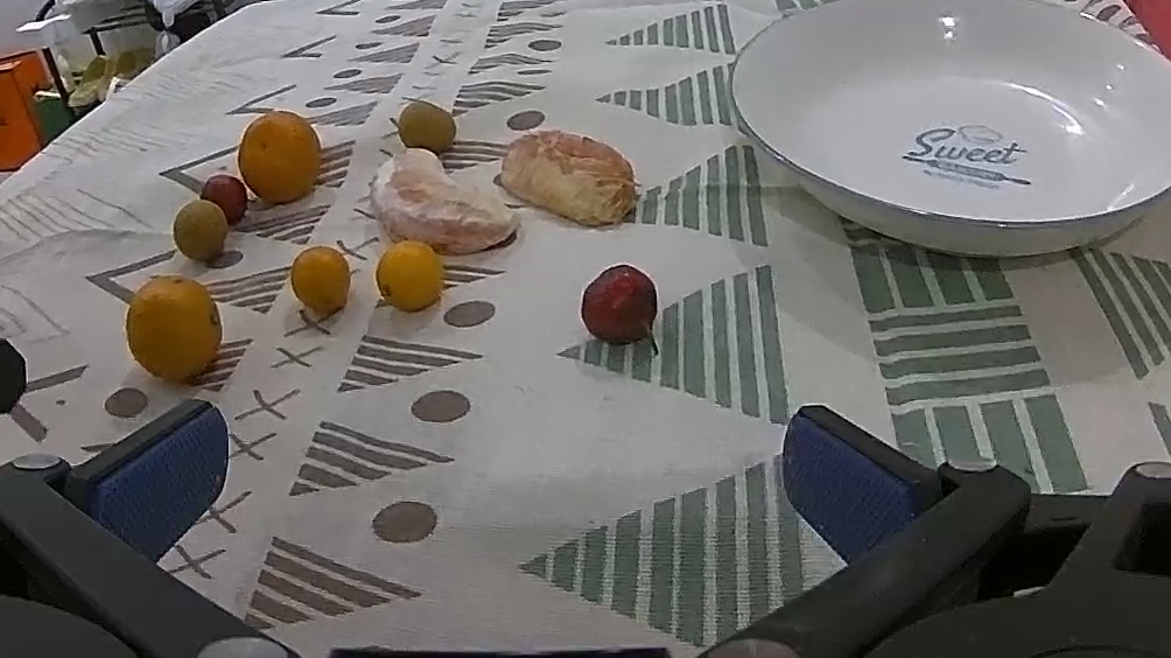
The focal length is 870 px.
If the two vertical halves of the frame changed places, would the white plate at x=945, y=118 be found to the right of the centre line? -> no
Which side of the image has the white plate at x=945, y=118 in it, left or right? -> right
